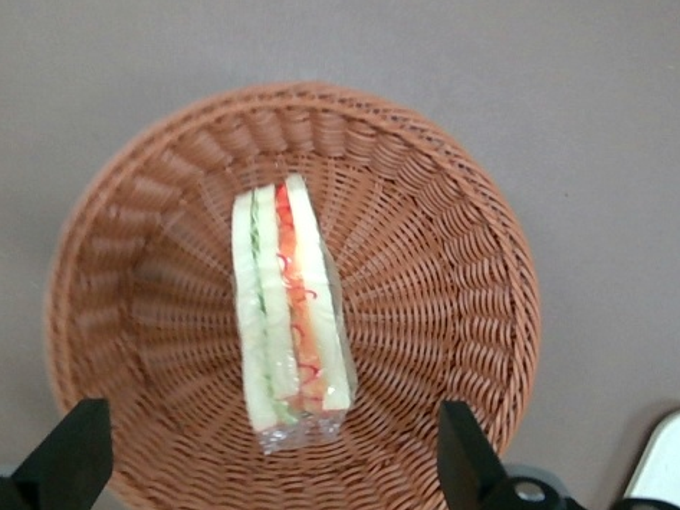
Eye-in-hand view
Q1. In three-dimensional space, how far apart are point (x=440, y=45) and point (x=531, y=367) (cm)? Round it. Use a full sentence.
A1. The vector from point (x=440, y=45) to point (x=531, y=367) has a length of 21 centimetres.

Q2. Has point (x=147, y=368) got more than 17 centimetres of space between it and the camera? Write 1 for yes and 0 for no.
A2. 1

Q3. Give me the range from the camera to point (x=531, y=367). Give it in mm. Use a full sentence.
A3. In camera coordinates, point (x=531, y=367) has a depth of 338 millimetres.

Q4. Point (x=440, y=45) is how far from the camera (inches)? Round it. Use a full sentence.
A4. From where the picture was taken, point (x=440, y=45) is about 15 inches away.

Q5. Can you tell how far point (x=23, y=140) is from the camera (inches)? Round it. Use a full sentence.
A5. Point (x=23, y=140) is at a depth of 14 inches.

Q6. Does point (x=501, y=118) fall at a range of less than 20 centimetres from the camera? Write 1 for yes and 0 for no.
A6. 0

